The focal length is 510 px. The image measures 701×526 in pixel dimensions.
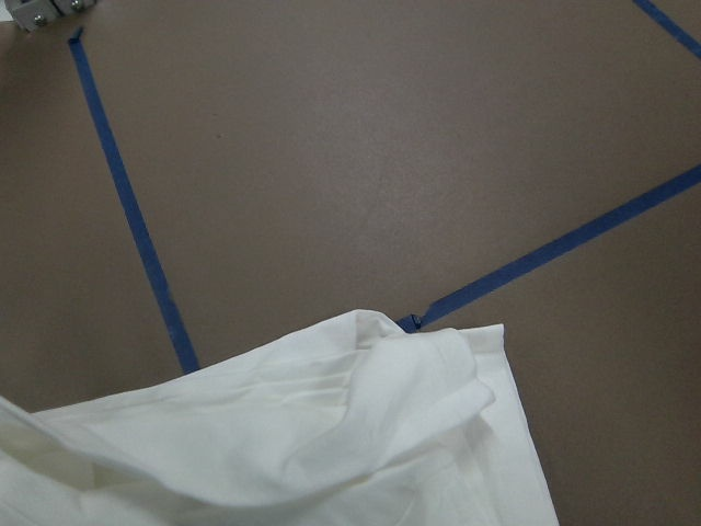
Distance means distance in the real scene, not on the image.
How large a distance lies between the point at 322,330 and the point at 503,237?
12.1 centimetres

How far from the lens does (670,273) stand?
28.4 centimetres

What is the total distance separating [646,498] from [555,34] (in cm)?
30.7

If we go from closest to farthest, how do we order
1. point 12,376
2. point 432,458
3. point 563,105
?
point 432,458
point 12,376
point 563,105

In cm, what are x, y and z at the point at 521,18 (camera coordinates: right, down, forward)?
(12.7, -18.2, 37.9)

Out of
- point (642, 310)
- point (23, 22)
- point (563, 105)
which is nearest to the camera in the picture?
point (642, 310)

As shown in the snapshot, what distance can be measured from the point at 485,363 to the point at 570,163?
144mm

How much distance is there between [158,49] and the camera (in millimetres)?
405

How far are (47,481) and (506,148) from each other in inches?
12.99

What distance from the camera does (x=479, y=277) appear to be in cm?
29.4

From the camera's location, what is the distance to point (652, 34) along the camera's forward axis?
0.36m

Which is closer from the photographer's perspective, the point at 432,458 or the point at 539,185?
the point at 432,458

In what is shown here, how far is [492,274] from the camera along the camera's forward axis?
11.59 inches

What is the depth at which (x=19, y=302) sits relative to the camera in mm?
318

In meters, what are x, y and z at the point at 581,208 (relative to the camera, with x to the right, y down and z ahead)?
(0.139, -0.032, 0.307)

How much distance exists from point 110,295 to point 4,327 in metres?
0.07

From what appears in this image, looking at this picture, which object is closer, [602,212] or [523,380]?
[523,380]

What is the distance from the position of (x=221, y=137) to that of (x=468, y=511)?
28.1cm

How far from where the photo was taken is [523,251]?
0.30 m

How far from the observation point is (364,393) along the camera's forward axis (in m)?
0.27

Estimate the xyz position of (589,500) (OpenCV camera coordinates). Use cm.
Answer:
(11.3, 11.4, 24.1)

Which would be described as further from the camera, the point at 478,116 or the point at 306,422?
the point at 478,116

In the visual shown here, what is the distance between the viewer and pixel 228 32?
405 millimetres
